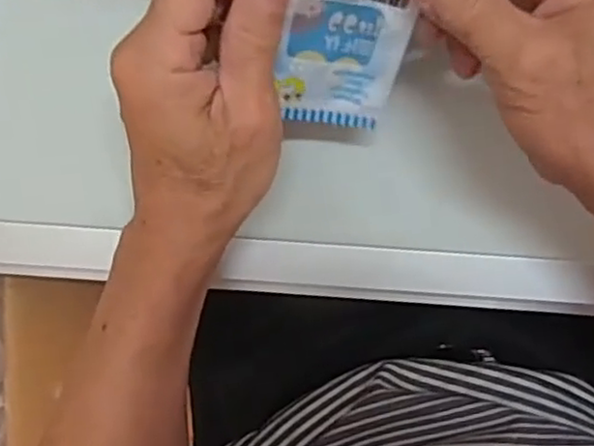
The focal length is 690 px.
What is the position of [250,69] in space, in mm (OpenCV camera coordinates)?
(-19, -62, 282)

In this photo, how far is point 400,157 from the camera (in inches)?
15.04

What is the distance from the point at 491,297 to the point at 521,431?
0.283 feet

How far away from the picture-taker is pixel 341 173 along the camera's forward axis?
38.4 cm

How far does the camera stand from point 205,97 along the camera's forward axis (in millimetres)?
280

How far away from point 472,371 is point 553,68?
20.5 cm

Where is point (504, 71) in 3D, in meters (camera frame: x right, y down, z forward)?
(0.078, -0.057, 0.259)

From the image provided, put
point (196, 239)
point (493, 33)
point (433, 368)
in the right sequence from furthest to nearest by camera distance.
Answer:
point (433, 368)
point (196, 239)
point (493, 33)

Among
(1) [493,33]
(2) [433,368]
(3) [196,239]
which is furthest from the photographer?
(2) [433,368]

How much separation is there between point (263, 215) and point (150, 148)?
0.354 feet

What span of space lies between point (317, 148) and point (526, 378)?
7.00 inches

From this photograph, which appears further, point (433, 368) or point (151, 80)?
point (433, 368)

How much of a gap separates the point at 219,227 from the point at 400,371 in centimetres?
15.7

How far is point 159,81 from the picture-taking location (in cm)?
26.9

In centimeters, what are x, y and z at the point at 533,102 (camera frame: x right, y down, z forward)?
(8.8, -4.5, 25.6)

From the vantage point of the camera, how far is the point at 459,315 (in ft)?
1.482

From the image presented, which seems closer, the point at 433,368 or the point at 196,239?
the point at 196,239

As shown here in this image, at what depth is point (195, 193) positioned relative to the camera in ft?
0.951

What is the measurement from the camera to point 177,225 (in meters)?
0.299

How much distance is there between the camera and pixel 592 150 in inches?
10.14

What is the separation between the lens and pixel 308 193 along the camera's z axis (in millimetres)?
384
